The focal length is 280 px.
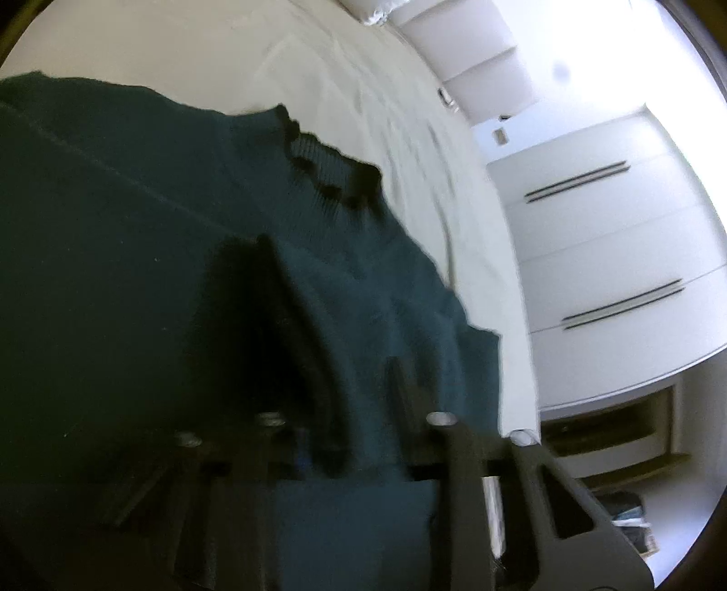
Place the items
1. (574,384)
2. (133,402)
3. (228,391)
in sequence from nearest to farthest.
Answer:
(133,402) → (228,391) → (574,384)

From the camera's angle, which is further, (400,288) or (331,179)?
(400,288)

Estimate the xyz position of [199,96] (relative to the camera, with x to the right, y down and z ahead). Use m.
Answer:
(-0.104, -0.128, 0.127)

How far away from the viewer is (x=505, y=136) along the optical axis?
1.860 metres

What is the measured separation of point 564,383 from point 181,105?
209.7 cm

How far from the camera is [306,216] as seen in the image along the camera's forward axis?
17.6 cm

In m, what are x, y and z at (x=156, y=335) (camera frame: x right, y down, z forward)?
(-0.080, 0.017, 0.090)

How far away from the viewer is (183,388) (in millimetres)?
93

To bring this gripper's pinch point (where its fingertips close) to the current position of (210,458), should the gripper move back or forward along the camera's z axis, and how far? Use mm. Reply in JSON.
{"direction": "back", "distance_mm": 75}

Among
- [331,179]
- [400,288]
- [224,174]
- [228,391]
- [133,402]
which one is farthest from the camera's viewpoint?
[400,288]

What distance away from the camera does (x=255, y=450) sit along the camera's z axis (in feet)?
0.196

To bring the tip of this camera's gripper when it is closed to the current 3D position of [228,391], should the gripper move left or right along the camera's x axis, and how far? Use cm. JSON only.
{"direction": "left", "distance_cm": 5.6}

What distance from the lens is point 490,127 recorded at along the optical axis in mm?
1796

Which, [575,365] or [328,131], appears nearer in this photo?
[328,131]

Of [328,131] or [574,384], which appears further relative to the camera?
[574,384]

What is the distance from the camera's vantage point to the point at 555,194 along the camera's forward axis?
1720 mm

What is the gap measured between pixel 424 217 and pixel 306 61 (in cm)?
25.5

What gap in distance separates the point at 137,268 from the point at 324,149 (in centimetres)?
16.6

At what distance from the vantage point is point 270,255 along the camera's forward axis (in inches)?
5.03

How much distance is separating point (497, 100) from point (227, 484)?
2148 mm

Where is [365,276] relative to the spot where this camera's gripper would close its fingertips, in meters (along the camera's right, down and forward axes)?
(0.006, -0.047, 0.081)

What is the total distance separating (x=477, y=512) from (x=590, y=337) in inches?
80.50

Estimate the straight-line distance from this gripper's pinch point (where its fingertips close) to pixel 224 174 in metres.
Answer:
0.124

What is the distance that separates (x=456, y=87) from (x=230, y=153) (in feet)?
6.051

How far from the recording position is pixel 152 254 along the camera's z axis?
9.5 centimetres

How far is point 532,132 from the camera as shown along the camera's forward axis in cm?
176.7

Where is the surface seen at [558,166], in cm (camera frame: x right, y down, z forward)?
(168.1, -105.9, 172.8)
